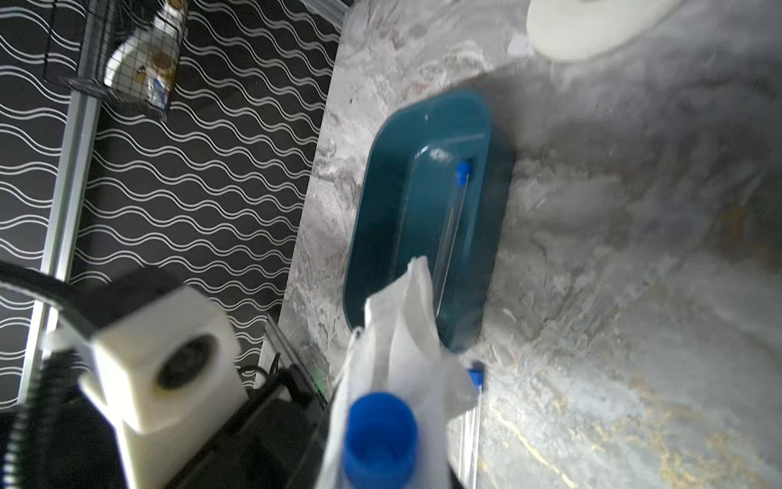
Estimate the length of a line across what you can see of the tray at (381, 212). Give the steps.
True span ≈ 16.5 cm
Edge pixels: (360, 198), (501, 228)
Span in the image = √((501 - 360)² + (228 - 198)²) = 144 px
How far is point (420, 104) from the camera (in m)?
0.282
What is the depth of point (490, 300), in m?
0.259
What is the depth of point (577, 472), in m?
0.191
